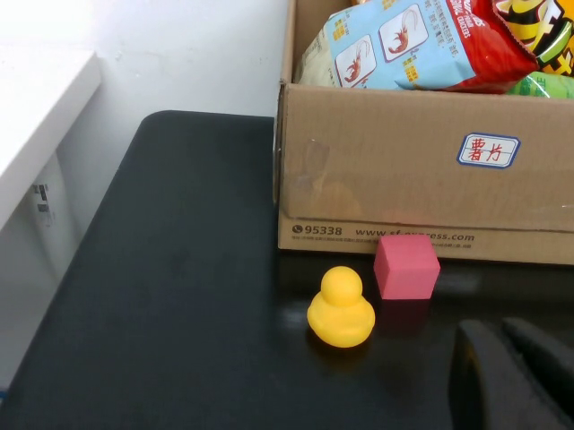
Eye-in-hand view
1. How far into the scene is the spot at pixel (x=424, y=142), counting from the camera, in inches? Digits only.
14.5
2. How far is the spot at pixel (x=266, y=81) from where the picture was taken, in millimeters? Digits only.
586
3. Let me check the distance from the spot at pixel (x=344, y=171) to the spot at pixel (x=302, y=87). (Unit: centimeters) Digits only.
7.0
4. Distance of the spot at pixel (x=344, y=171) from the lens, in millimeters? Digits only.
384
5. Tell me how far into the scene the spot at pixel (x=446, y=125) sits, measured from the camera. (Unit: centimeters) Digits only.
35.9
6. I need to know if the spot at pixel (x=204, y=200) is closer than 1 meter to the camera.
yes
